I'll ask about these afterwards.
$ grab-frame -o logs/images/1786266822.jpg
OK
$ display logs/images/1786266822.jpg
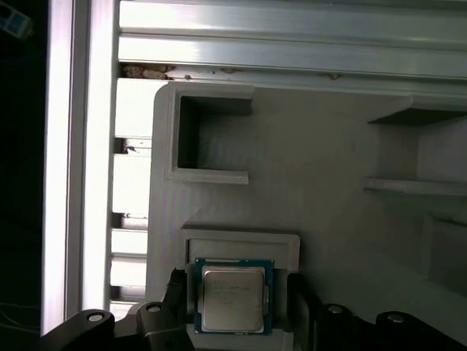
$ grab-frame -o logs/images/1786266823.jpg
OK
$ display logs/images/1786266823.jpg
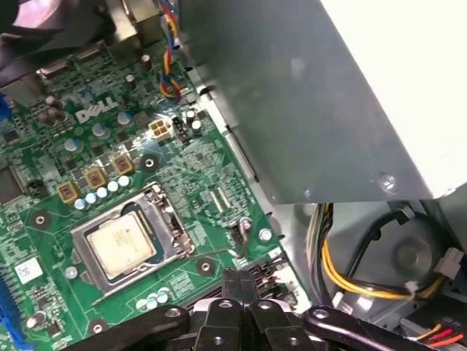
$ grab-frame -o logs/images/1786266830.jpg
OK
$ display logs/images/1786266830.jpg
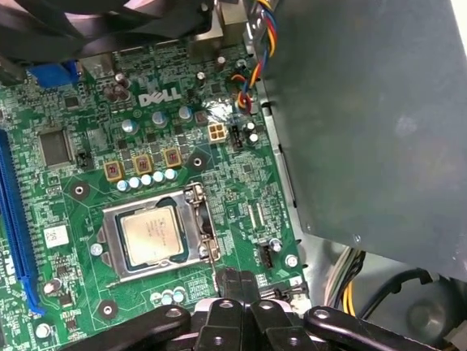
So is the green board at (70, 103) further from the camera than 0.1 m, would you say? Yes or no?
Yes
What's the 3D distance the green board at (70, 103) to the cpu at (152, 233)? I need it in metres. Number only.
0.097
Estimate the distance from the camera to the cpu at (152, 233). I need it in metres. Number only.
0.194
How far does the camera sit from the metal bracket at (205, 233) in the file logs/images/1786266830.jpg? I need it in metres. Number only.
0.202
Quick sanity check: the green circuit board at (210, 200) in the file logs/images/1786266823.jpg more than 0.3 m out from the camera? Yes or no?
No
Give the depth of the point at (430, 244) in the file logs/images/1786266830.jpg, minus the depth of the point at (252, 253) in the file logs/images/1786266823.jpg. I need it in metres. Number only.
-0.108
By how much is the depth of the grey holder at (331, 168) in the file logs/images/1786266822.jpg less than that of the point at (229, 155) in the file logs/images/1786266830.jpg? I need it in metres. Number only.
0.047
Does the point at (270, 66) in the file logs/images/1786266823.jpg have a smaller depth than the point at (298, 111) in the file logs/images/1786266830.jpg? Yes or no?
Yes
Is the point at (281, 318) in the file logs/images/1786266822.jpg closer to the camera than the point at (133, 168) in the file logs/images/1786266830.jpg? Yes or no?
Yes
